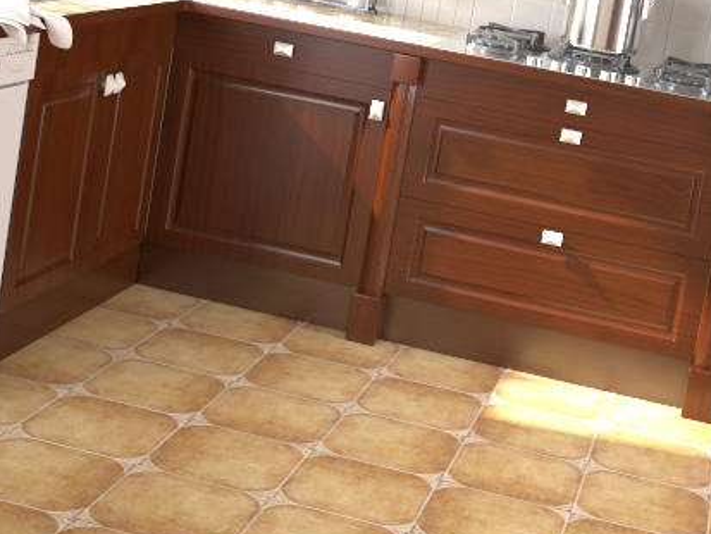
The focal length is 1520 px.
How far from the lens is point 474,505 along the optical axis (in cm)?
322

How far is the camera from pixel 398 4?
14.8 ft

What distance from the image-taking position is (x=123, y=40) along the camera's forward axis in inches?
149

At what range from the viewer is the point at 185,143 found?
418 cm

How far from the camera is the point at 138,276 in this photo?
170 inches

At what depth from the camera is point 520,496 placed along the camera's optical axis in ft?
10.8

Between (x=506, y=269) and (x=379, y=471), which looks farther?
(x=506, y=269)

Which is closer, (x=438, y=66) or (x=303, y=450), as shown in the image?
(x=303, y=450)

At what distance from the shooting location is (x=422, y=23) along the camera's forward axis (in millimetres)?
4408

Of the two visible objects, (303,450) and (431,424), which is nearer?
(303,450)

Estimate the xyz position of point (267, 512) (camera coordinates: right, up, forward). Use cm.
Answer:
(-16, -46, 305)

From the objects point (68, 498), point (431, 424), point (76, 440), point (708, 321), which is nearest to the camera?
point (68, 498)

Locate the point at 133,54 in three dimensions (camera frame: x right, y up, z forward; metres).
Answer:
(-0.56, 0.54, 3.87)

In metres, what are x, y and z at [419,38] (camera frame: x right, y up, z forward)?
(0.17, 0.60, 4.01)

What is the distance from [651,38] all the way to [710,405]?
1102mm

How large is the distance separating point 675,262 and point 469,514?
1.05 metres

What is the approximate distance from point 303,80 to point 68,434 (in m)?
1.22

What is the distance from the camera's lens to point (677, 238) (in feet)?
12.7

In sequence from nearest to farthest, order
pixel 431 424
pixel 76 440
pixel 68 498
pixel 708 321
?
pixel 68 498, pixel 76 440, pixel 431 424, pixel 708 321

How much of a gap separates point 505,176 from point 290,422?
0.90 m

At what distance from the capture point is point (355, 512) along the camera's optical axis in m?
3.10

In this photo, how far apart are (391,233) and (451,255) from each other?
171 millimetres

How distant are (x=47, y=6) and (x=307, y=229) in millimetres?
1002
